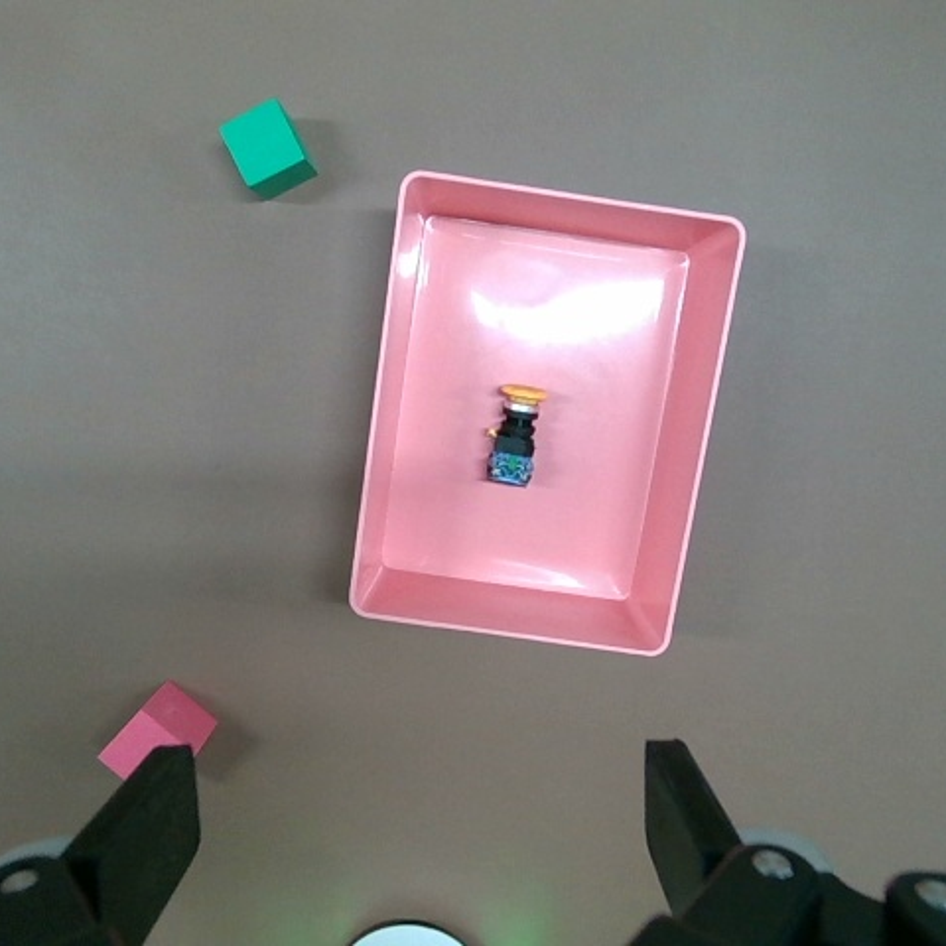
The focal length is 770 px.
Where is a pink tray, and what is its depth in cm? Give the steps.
Location: (592, 300)
Opposite edges: (509, 636), (575, 195)
Size in the image = sqrt((575 - 509)^2 + (636 - 195)^2) = 446 px
Actual size ≈ 33.0 cm
Distance = focal length * actual size / size in the image = 770 * 33.0 / 446 = 57.0 cm
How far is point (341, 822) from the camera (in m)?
0.706
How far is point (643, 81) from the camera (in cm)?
60.1
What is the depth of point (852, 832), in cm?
69.8
